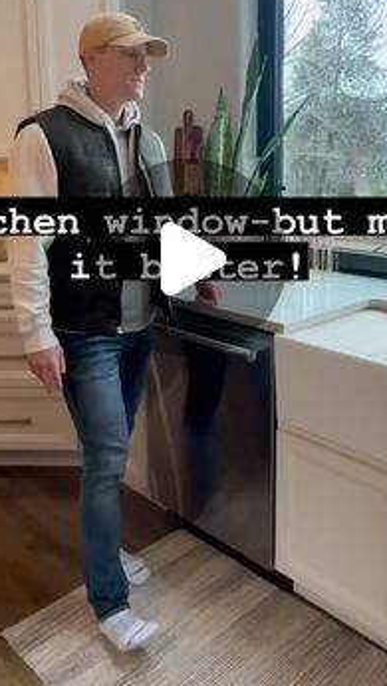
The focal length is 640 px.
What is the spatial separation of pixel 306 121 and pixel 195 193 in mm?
472

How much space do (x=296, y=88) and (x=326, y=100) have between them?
0.15 metres

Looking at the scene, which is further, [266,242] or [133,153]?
[266,242]

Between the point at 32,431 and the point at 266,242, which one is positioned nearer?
the point at 266,242

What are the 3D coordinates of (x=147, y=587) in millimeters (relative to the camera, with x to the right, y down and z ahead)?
(-128, 673, 1890)

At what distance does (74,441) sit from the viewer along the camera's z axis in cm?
249

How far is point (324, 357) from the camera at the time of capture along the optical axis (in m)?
1.49

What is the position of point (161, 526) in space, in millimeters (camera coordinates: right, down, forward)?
(-104, 586, 2177)

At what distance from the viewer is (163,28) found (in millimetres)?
2423

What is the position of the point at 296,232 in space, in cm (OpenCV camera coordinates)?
(32, -35, 197)

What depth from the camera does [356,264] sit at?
214 cm

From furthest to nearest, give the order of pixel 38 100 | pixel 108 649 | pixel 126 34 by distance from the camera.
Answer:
pixel 38 100 > pixel 108 649 > pixel 126 34

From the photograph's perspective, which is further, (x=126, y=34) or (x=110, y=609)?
(x=110, y=609)

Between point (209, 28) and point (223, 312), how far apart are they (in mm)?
1228

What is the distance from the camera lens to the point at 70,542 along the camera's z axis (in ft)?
6.92

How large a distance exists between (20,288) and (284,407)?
2.32ft

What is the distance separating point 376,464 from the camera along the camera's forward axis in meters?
1.47

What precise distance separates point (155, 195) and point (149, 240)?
12 centimetres

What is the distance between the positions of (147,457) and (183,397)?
36 centimetres

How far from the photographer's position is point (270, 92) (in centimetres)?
226

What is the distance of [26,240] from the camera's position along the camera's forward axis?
1.41 meters

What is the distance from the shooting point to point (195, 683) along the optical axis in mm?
1583

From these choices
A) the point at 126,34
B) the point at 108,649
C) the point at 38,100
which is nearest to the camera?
the point at 126,34
